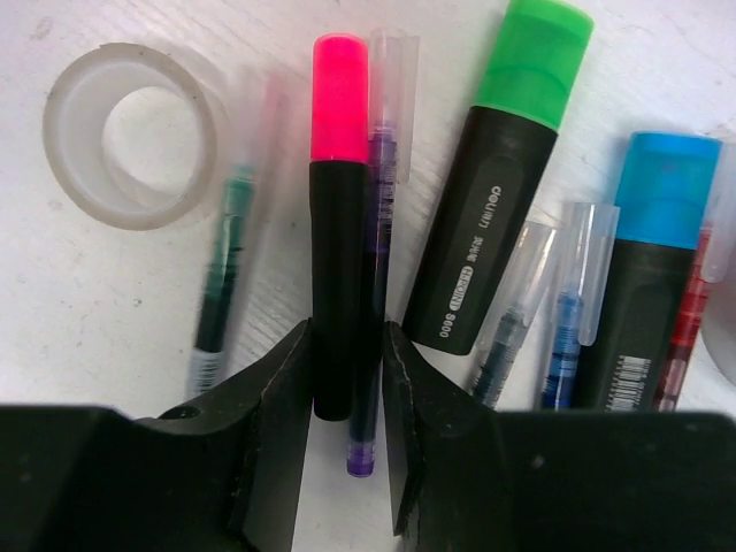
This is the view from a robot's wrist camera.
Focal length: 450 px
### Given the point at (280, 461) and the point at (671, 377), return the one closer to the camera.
The point at (280, 461), by the look of it.

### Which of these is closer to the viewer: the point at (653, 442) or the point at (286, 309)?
It looks like the point at (653, 442) is nearer.

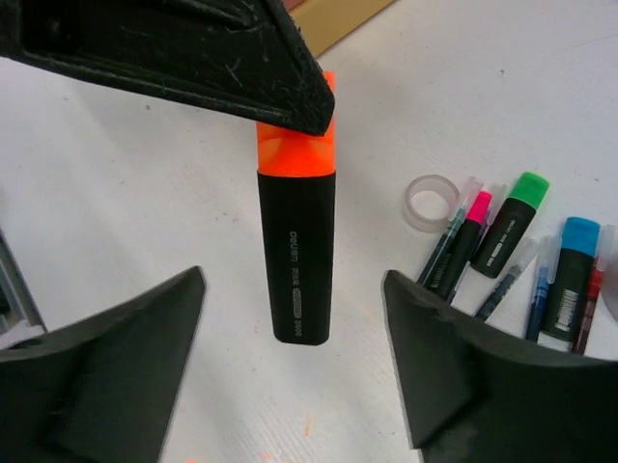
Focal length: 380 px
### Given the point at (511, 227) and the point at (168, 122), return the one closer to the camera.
The point at (511, 227), by the look of it.

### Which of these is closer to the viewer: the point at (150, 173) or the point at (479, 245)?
It looks like the point at (479, 245) is nearer.

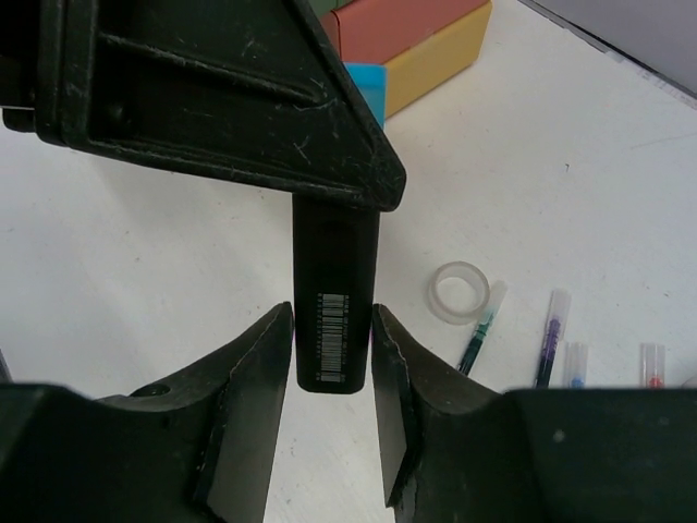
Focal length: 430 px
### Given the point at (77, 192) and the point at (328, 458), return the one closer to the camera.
The point at (328, 458), by the look of it.

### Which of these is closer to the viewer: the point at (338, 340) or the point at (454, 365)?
It looks like the point at (338, 340) is nearer.

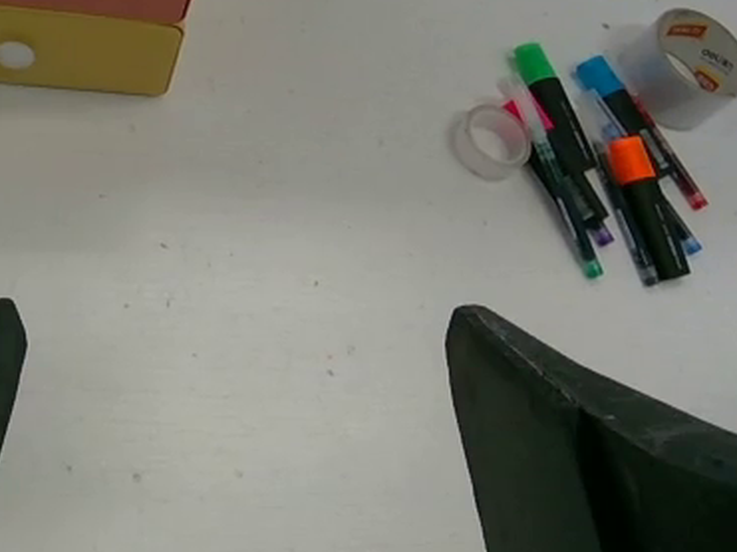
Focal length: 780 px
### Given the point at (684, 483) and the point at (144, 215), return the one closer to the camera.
The point at (684, 483), by the look of it.

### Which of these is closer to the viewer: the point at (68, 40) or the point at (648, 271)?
It looks like the point at (68, 40) is nearer.

